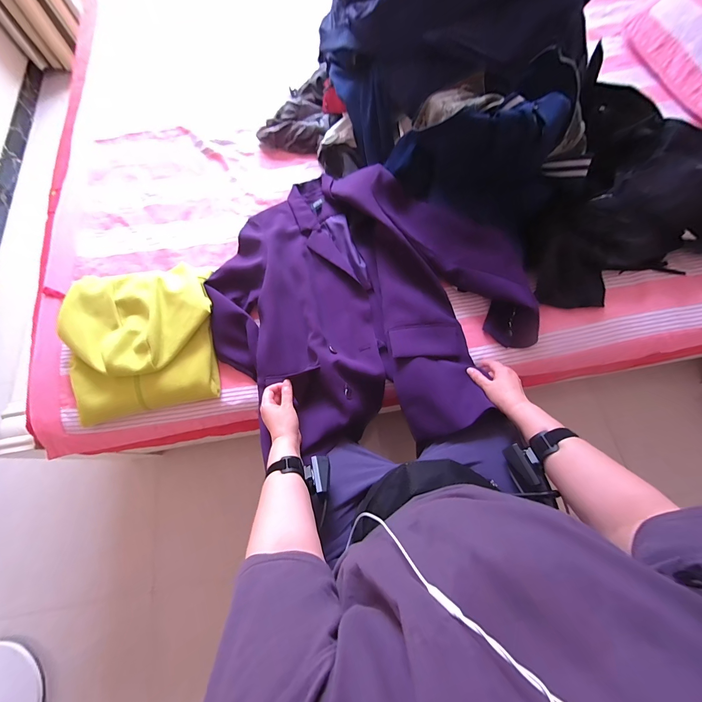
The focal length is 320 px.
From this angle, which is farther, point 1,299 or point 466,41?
point 1,299

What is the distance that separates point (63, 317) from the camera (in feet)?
2.129

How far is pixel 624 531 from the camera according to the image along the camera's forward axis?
39.5 centimetres

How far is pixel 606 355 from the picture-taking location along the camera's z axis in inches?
29.40

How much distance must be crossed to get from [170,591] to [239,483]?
37.7cm

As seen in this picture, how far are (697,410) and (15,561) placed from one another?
250.0 centimetres

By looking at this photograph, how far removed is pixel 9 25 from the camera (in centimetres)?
145.5

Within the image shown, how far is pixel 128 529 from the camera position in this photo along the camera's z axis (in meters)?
1.052

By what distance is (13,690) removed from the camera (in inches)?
35.77

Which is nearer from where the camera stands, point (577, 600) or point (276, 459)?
point (577, 600)

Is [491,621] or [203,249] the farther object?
[203,249]

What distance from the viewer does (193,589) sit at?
3.403 ft

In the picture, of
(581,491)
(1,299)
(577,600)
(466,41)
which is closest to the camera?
(577,600)

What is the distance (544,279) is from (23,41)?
2.522 meters

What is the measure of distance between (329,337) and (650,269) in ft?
2.530

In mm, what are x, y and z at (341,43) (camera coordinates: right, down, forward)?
(-22, -731, 753)

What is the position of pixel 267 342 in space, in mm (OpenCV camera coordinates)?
(-183, -20, 692)

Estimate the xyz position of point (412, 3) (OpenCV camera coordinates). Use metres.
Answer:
(0.123, -0.694, 0.633)

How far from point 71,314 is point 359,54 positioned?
850 millimetres

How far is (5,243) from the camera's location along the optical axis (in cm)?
139.9

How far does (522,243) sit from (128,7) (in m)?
1.517

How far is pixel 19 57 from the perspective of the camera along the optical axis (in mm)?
1531

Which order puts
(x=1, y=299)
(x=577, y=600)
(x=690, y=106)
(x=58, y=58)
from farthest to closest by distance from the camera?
(x=58, y=58)
(x=1, y=299)
(x=690, y=106)
(x=577, y=600)
